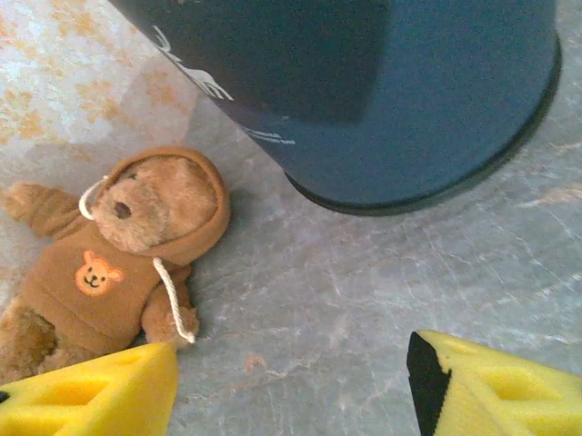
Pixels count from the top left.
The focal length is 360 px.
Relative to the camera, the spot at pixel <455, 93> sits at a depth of 17.6 cm.
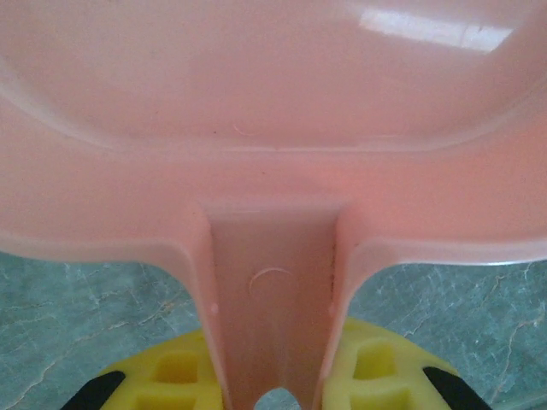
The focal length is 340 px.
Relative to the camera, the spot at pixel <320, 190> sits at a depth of 6.2 cm.
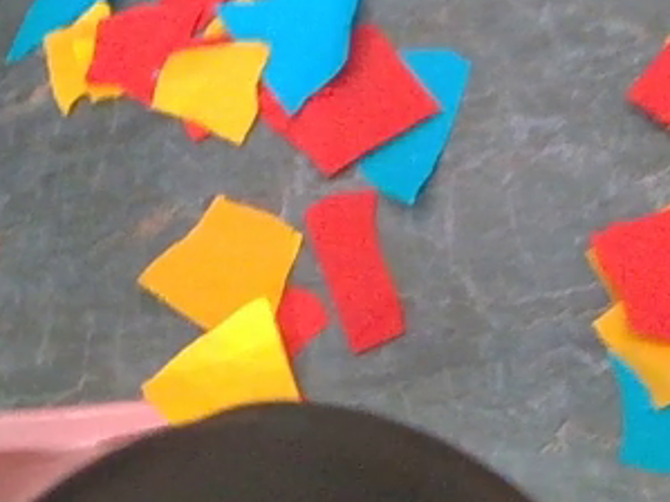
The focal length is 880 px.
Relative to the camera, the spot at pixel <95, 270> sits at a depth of 37.9 cm.
